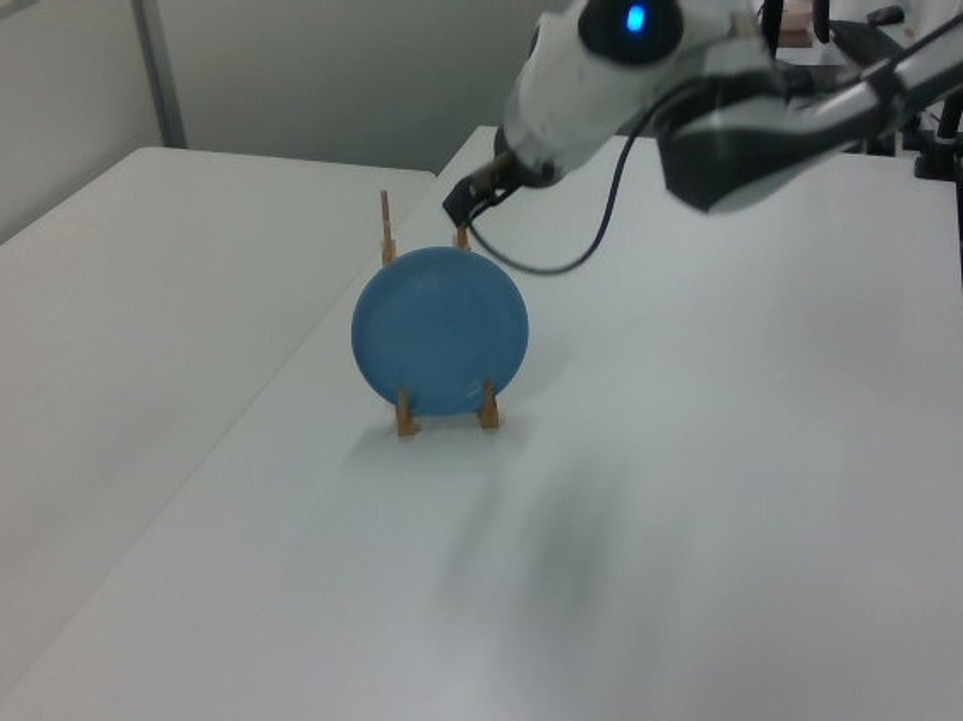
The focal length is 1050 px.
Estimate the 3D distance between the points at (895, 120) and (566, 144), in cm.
24.0
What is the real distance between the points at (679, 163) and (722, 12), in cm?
10.9
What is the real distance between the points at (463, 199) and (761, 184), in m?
0.284
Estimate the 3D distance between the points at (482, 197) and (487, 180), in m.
0.019
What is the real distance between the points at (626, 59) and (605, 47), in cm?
1.6
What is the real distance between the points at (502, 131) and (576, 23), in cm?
18.5
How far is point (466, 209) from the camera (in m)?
0.953
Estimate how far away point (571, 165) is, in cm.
86.1
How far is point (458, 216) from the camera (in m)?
0.972
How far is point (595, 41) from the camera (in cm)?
71.4
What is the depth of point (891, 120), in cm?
76.4
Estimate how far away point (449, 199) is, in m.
0.968
